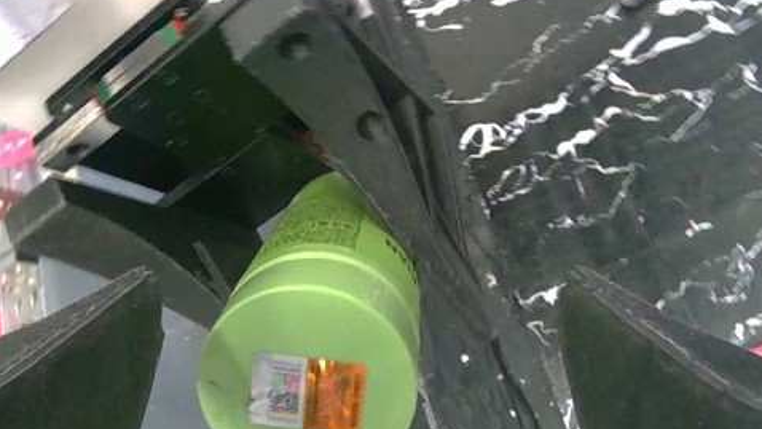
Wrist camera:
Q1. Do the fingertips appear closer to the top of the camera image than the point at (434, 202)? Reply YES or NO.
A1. NO.

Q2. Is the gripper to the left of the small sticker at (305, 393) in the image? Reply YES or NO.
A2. NO.

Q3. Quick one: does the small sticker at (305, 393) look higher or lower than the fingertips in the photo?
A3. Lower.

